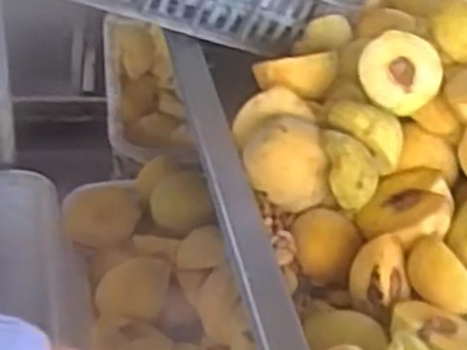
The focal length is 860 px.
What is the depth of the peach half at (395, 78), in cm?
70.2
